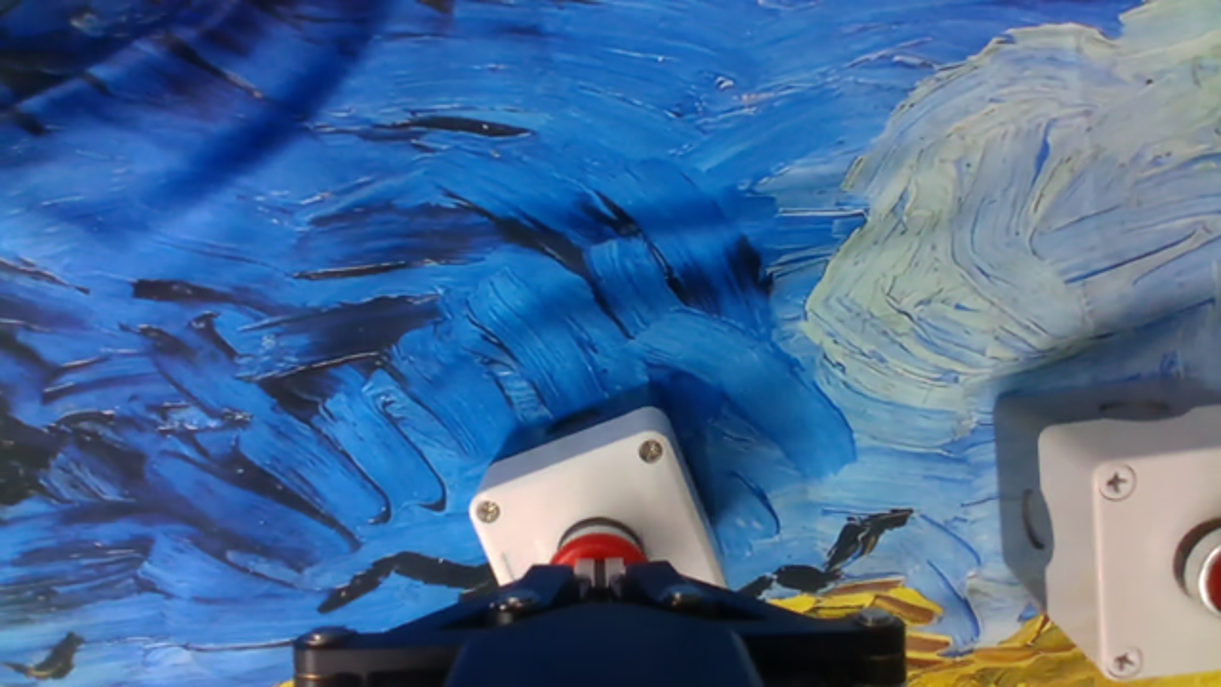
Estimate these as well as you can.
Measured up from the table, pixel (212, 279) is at 0 centimetres.
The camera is 34 centimetres above the table.
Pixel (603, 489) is 7 centimetres above the table.
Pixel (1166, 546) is 8 centimetres above the table.
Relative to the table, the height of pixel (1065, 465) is 6 centimetres.
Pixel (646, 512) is 7 centimetres above the table.
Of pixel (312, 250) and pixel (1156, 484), pixel (312, 250) is lower.
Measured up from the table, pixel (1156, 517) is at 8 centimetres.
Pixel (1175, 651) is 8 centimetres above the table.
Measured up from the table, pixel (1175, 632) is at 8 centimetres.
